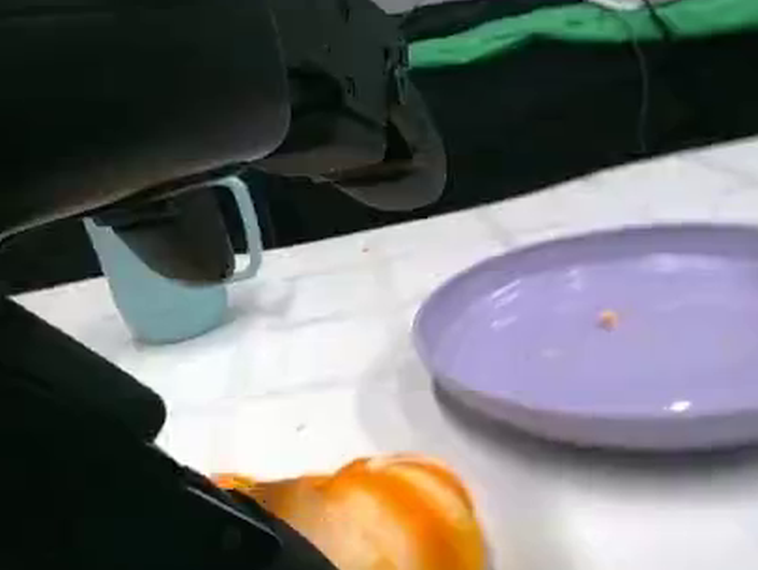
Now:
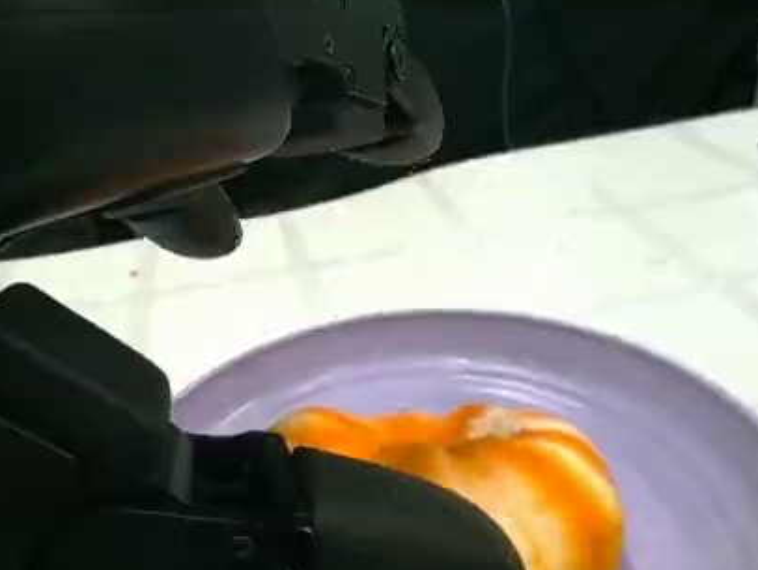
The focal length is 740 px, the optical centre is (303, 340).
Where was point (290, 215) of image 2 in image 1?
[480, 208]
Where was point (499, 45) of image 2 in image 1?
[635, 90]
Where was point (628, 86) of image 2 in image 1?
[756, 120]
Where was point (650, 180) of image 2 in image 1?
out of view
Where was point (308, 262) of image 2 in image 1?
[505, 231]
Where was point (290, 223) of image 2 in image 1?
[481, 212]
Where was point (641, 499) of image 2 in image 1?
out of view
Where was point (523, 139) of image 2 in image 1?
hidden
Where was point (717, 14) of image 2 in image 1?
out of view
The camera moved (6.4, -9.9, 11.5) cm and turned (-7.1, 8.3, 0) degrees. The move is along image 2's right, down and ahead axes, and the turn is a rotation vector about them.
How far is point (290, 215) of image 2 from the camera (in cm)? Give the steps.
Match in image 1: (480, 208)
Lens distortion: small
With the camera's turn undone = (480, 208) rotated by (7.1, -8.3, 0) degrees = (373, 115)
Disparity in y = 115 − 215 = -100 px
Pixels from centre = 115 − 340 = -225 px
Depth = (focal length × move down − pixels from centre × move ahead) ÷ disparity = (740 × (-9.9) − (-225) × 11.5) ÷ (-100) = (-7326 − (-2587.5)) ÷ (-100) = -4738.5 ÷ (-100) = 47.4 cm
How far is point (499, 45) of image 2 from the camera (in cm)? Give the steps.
Match in image 1: (635, 90)
Lens distortion: small
With the camera's turn undone = (635, 90) rotated by (7.1, -8.3, 0) degrees = (526, -1)
Disparity in y = -1 − 45 = -46 px
Pixels from centre = -1 − 340 = -341 px
Depth = (focal length × move down − pixels from centre × move ahead) ÷ disparity = (740 × (-9.9) − (-341) × 11.5) ÷ (-46) = (-7326 − (-3921.5)) ÷ (-46) = -3404.5 ÷ (-46) = 74.0 cm
